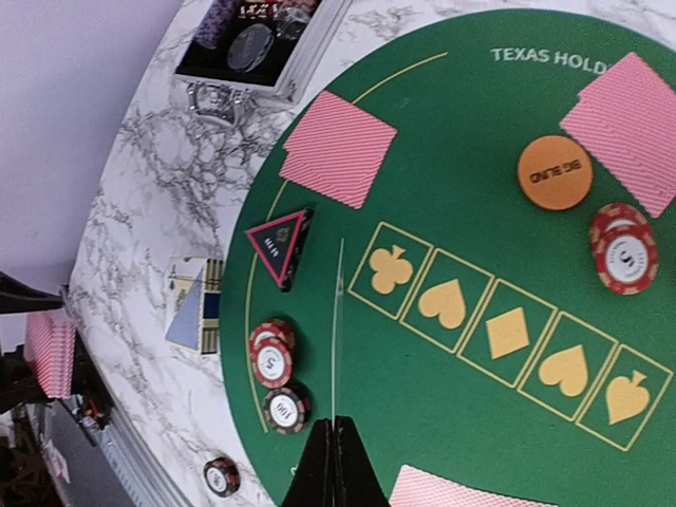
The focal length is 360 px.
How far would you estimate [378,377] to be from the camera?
241mm

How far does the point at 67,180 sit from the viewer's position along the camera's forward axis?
53.0 cm

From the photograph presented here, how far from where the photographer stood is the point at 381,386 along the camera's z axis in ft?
0.783

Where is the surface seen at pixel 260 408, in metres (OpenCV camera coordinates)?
(-0.059, 0.135, 0.291)

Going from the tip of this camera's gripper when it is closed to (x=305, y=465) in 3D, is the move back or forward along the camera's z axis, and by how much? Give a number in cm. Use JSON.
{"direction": "back", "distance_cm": 2.4}

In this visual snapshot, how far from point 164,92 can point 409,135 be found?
0.394 metres

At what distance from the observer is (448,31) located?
24.4 centimetres

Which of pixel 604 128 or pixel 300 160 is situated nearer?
pixel 604 128

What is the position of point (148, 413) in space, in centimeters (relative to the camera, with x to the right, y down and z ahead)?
(-22.5, 20.2, 38.4)

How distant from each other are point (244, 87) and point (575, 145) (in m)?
0.280

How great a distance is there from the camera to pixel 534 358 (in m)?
0.189

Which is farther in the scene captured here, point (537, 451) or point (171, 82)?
point (171, 82)

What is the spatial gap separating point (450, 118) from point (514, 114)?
4.7 centimetres

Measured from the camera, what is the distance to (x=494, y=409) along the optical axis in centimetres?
19.7

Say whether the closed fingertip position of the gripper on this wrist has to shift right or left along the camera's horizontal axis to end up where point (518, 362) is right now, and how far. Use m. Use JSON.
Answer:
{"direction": "right", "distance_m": 0.114}

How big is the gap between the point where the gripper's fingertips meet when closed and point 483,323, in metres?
0.150

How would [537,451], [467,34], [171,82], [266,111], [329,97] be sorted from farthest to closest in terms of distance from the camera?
1. [171,82]
2. [266,111]
3. [329,97]
4. [467,34]
5. [537,451]

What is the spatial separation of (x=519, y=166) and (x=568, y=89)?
0.071 m

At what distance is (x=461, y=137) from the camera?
9.14 inches

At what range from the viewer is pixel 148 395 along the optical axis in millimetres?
387

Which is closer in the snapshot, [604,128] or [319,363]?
[604,128]

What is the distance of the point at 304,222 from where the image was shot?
0.928 ft

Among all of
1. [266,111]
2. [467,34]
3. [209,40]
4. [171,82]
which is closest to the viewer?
[467,34]

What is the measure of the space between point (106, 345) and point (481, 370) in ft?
1.644

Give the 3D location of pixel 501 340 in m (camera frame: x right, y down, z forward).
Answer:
(0.106, 0.055, 0.202)

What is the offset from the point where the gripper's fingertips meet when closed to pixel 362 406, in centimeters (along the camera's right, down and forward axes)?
(2.3, 5.9, 15.0)

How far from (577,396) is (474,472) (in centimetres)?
8.2
